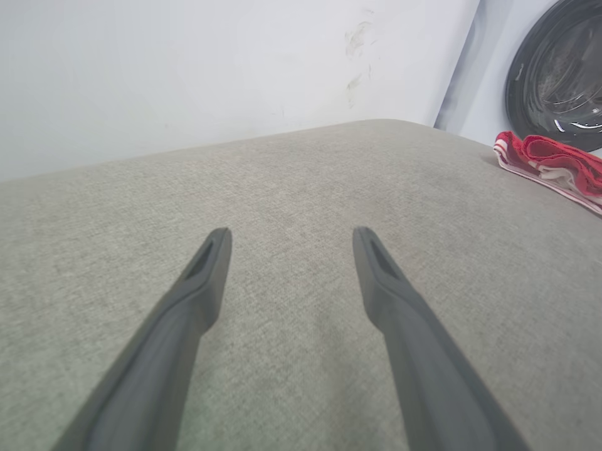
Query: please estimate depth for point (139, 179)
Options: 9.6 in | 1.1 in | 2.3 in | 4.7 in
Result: 9.6 in
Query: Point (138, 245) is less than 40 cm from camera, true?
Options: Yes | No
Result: Yes
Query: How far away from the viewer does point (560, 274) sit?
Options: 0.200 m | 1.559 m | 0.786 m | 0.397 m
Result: 0.200 m
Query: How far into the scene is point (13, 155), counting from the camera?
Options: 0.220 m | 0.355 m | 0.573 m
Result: 0.355 m
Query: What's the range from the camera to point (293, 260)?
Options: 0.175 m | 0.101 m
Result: 0.175 m
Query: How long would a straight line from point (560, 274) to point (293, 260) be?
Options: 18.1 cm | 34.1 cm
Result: 18.1 cm
